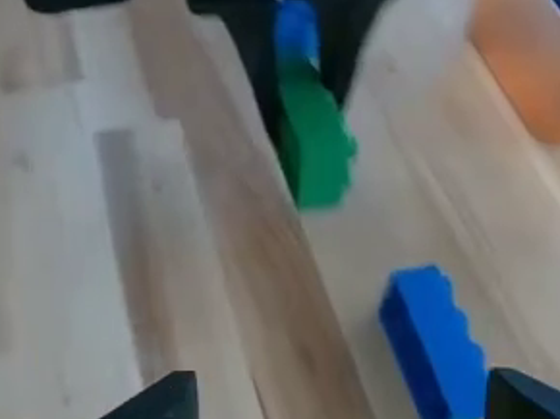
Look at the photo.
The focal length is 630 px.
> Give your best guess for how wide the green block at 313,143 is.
Maybe 2.9 cm.
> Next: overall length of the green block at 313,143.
I'd put the green block at 313,143 at 5.8 cm.
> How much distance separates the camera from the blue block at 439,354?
23.9 cm from the camera.
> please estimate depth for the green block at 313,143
The camera is 25.8 cm from the green block at 313,143.
